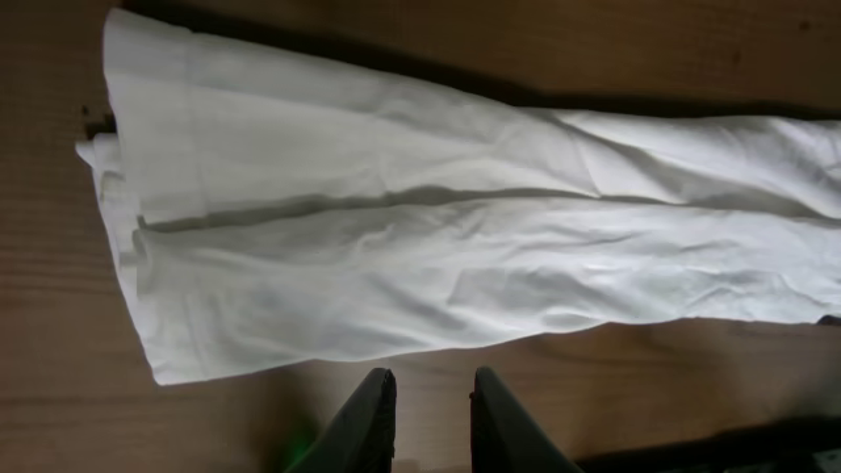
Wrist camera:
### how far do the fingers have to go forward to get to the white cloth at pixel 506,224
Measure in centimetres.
11.9 centimetres

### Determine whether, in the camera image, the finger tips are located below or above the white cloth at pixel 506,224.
below

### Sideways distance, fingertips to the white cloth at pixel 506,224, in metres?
0.041 metres to the right

